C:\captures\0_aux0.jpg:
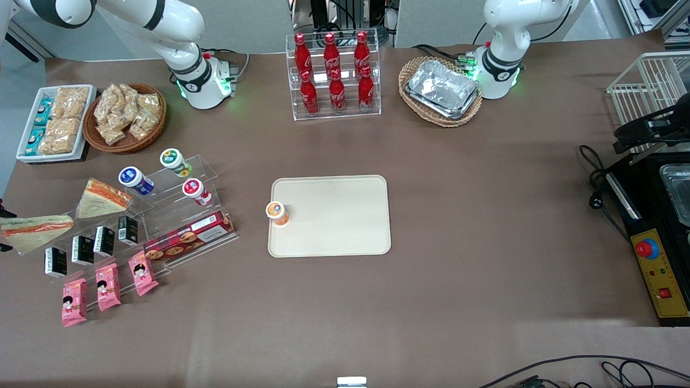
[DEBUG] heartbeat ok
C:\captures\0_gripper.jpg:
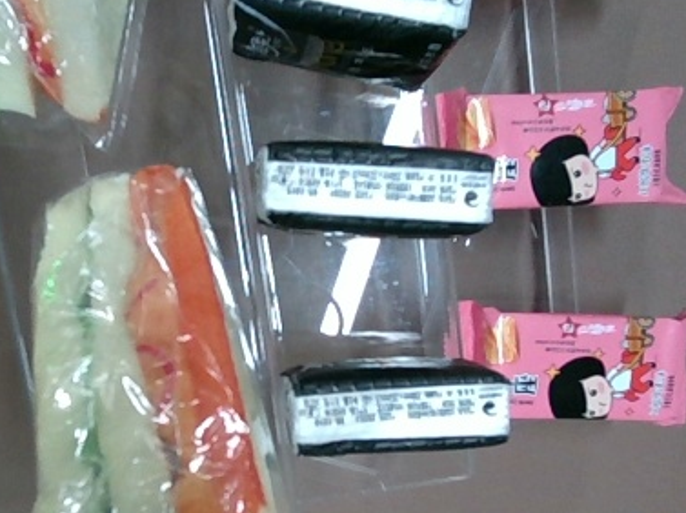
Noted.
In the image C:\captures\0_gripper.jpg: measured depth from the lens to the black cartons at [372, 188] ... 8.6 inches
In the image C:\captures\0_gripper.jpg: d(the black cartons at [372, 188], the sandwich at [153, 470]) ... 4.7 inches
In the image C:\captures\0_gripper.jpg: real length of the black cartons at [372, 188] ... 2.9 inches
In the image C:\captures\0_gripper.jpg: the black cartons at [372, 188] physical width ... 1.1 inches
